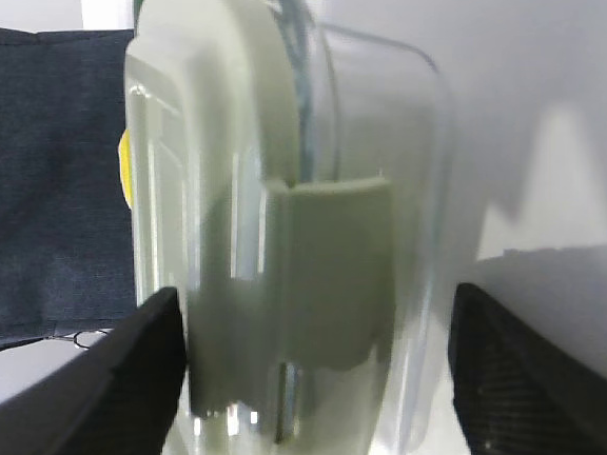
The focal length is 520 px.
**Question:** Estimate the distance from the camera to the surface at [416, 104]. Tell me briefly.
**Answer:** About 132 mm from the camera.

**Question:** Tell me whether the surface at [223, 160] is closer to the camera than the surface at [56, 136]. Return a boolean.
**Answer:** True

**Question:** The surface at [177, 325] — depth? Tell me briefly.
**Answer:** Depth: 115 mm.

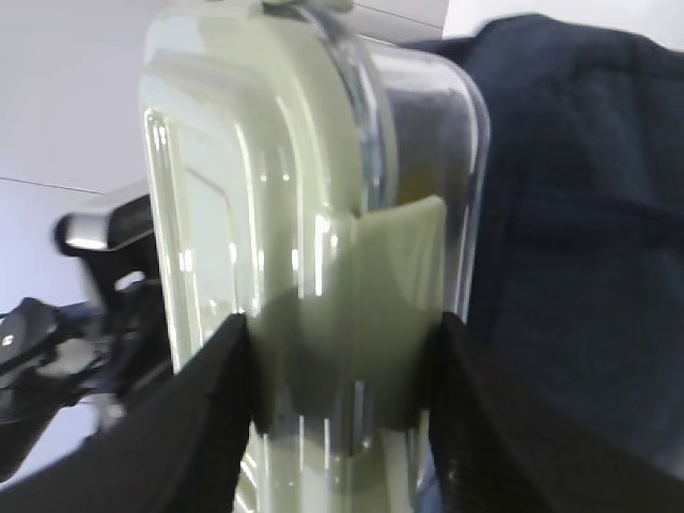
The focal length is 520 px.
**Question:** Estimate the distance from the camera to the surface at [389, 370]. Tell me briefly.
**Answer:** About 104 mm from the camera.

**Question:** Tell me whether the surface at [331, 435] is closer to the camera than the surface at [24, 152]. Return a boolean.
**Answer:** True

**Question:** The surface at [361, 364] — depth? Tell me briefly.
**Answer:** Depth: 101 mm.

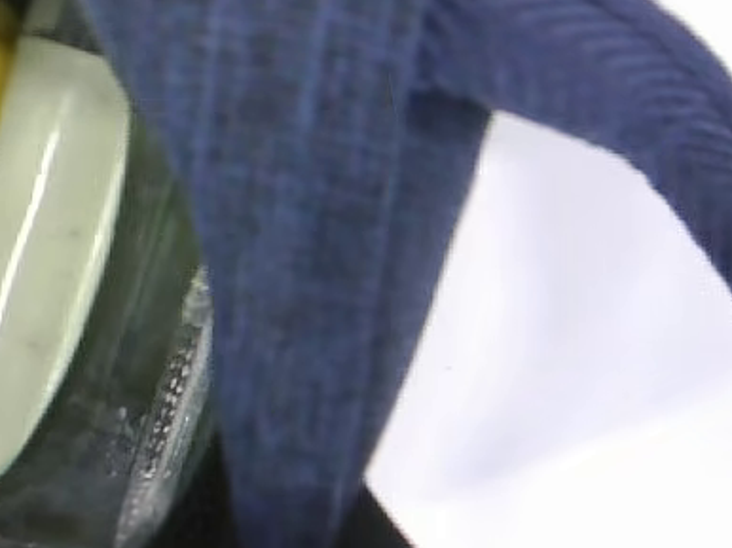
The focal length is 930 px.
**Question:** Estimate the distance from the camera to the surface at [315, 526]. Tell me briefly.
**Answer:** About 92 mm from the camera.

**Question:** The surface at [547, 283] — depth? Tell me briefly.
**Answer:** Depth: 308 mm.

